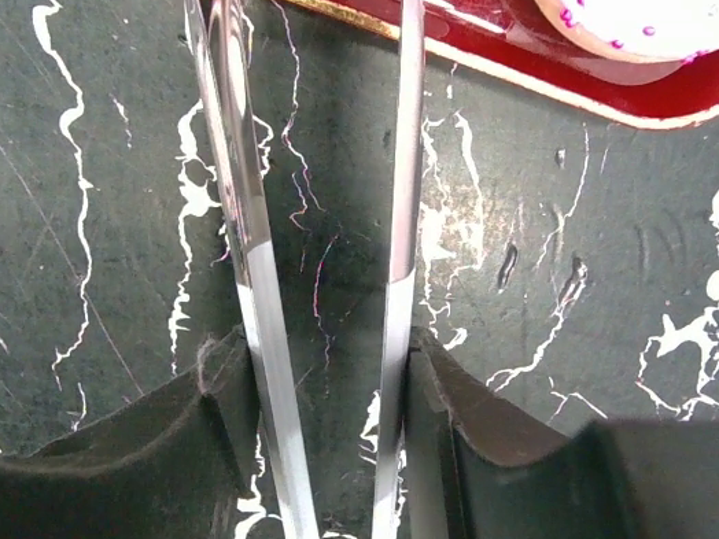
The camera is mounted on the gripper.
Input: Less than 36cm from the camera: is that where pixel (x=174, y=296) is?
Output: Yes.
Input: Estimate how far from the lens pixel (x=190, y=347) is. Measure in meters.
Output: 0.177m.
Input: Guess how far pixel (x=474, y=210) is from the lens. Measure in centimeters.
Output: 16.6cm.
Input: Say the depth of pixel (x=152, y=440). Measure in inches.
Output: 3.0in.
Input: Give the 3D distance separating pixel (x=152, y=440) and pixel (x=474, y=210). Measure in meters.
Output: 0.114m.
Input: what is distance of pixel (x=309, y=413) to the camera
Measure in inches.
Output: 7.4in.
